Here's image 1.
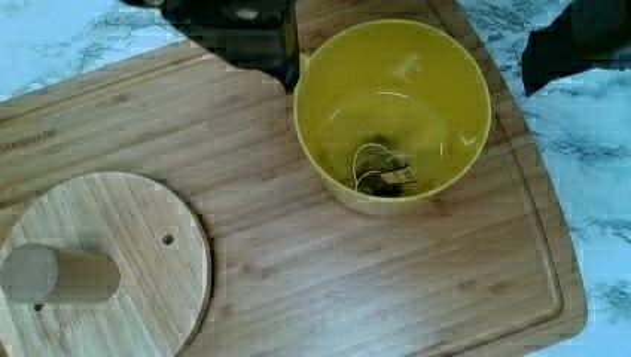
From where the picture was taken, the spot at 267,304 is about 307 mm away.
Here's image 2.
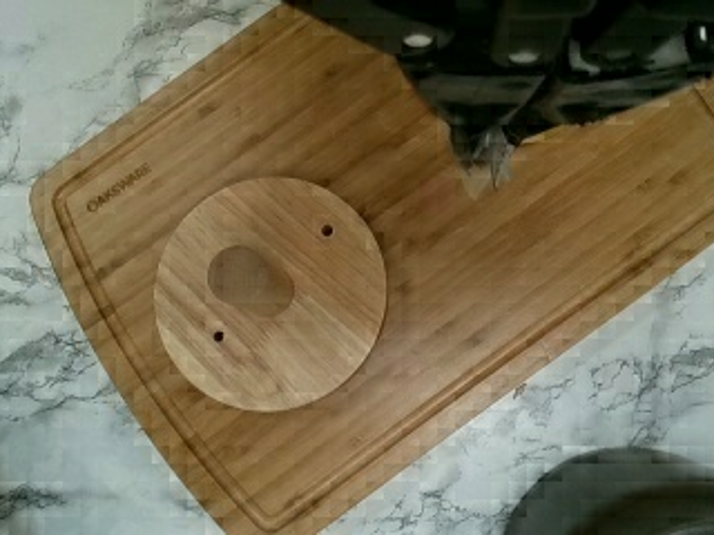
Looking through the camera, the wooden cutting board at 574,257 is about 419 mm away.
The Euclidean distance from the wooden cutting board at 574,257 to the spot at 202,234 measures 228 mm.
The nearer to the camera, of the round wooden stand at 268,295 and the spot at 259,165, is the round wooden stand at 268,295.
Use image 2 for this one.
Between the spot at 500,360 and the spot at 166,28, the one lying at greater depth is the spot at 166,28.
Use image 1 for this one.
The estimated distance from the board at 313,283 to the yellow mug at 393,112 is 130 mm.
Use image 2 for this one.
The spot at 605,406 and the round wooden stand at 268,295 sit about 218 mm from each other.
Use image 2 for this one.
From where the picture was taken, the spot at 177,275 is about 421 mm away.
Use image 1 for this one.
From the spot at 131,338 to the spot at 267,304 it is 85 mm.
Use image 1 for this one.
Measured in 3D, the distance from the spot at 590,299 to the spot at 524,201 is 79 mm.
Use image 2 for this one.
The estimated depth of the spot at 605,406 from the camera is 419 mm.
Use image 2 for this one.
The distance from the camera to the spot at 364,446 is 421 mm.
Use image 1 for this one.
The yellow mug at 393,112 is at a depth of 322 mm.
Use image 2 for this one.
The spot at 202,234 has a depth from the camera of 423 mm.
